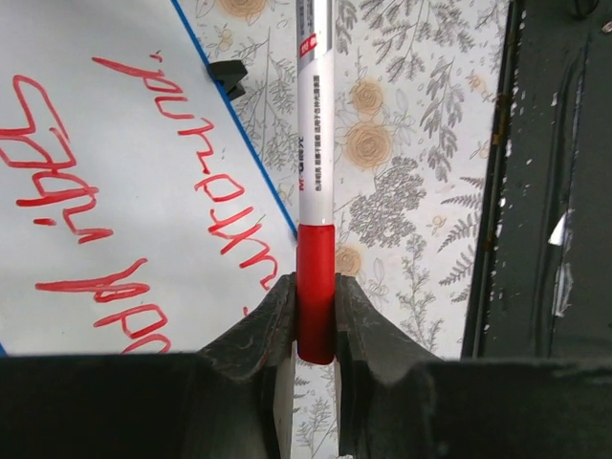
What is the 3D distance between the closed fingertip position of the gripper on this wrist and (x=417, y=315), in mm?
244

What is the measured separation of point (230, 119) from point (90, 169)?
123mm

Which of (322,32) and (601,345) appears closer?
(322,32)

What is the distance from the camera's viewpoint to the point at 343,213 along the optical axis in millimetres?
366

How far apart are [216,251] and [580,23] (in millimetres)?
372

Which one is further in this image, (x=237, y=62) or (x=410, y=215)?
(x=410, y=215)

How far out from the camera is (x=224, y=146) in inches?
12.47

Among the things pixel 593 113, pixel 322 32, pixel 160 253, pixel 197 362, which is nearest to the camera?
pixel 197 362

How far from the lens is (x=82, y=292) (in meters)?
0.217

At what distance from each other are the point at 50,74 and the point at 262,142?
0.543ft

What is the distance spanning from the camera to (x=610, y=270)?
357mm

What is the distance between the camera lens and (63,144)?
0.234 metres

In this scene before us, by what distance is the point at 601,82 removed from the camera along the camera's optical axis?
1.160 ft

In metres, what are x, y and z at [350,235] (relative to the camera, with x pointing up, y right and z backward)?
(-0.006, 0.040, -0.366)

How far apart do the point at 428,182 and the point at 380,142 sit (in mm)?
56

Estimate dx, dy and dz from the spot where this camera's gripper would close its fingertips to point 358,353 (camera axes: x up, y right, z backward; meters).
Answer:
(-0.002, 0.004, 0.074)

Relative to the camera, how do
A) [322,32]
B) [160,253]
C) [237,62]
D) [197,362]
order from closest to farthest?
[197,362] → [322,32] → [160,253] → [237,62]

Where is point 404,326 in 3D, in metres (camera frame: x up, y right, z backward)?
(-0.088, 0.090, -0.367)

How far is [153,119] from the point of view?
28.1 centimetres

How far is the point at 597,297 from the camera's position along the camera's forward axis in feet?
1.173

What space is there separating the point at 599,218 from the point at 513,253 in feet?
0.275

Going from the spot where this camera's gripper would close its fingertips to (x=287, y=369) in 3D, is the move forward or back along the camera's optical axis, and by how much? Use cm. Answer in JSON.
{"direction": "back", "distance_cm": 6.6}

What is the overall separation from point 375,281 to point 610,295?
0.216 m

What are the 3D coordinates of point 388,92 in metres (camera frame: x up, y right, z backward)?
(0.122, 0.074, -0.362)

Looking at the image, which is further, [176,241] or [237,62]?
[237,62]

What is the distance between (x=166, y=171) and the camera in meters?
0.275

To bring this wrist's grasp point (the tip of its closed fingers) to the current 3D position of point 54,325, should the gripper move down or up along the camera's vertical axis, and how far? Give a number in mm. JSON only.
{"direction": "down", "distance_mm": 26}
